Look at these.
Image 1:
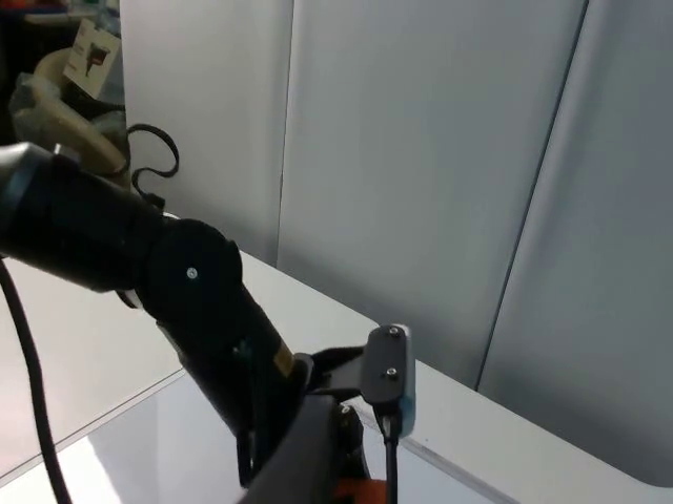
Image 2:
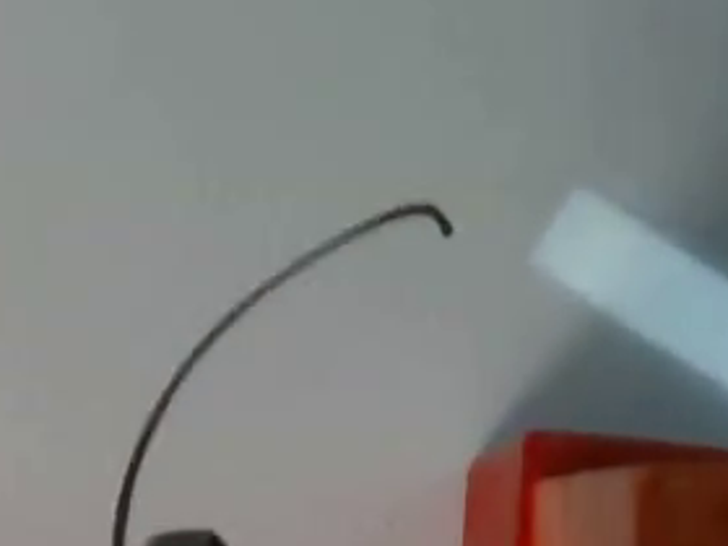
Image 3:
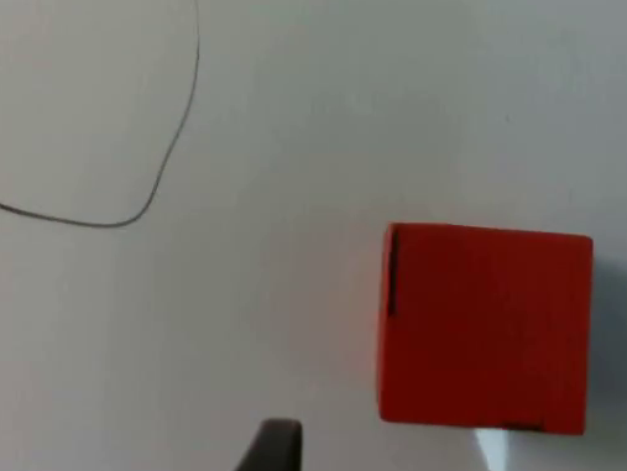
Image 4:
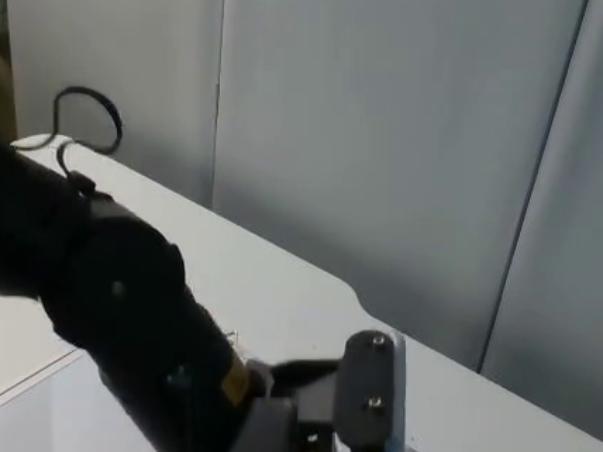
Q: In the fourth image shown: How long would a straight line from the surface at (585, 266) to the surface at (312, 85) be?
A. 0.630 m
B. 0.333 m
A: B
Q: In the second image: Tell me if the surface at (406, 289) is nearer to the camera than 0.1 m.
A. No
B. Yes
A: A
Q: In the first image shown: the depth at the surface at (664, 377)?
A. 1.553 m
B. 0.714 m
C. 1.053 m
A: B
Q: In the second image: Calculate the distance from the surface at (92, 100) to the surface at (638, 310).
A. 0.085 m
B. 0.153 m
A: A
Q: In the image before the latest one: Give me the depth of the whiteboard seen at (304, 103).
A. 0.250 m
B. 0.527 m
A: A
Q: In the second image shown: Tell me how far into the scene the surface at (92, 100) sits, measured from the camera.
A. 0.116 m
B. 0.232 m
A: B
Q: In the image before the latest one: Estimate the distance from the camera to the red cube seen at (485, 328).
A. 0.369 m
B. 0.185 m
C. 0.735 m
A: B
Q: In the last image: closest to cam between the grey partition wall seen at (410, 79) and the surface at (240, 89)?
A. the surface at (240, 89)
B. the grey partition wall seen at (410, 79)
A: B
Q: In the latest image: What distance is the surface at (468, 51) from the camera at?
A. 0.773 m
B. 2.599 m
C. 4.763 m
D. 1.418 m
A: A
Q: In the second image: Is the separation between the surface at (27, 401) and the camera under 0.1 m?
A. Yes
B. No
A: B
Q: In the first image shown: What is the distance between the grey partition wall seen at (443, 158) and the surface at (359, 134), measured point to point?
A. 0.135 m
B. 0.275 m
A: A
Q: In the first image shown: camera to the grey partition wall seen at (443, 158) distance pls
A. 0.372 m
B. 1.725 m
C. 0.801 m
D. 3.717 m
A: C
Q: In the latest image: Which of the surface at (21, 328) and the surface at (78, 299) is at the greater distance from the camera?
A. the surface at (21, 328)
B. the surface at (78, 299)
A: A
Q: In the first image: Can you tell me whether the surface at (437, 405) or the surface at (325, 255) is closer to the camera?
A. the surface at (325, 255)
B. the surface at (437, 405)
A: B
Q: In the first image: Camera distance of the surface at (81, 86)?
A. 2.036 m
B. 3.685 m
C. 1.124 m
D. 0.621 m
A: A
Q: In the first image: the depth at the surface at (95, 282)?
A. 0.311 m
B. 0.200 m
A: A
